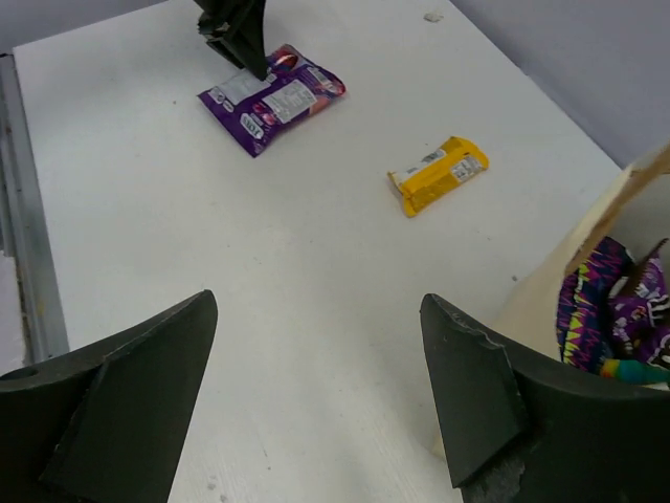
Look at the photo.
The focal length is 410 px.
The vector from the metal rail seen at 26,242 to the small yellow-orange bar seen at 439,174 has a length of 0.526 metres.
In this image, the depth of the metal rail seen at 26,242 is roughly 0.511 metres.
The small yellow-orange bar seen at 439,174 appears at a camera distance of 0.513 metres.
